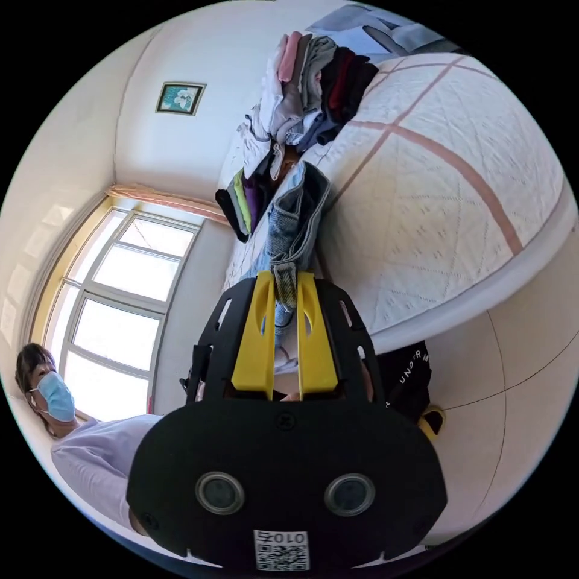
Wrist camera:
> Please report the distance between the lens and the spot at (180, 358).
1.267 m
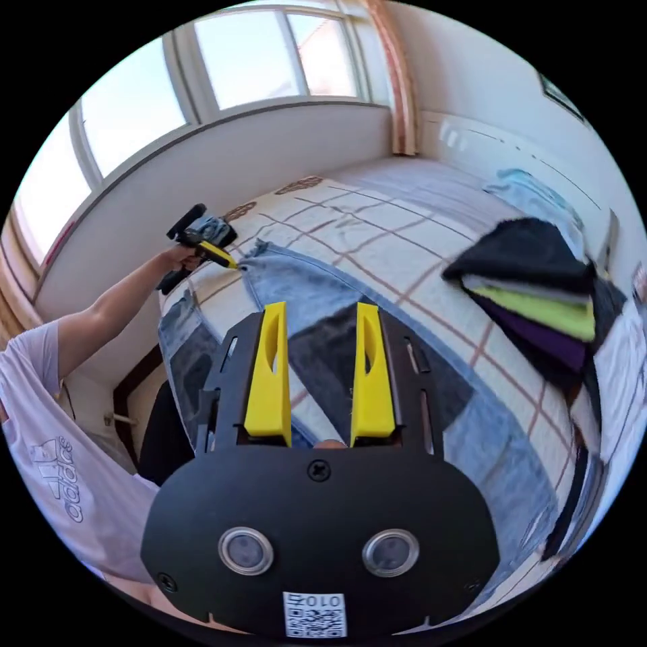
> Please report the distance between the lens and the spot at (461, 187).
0.619 m
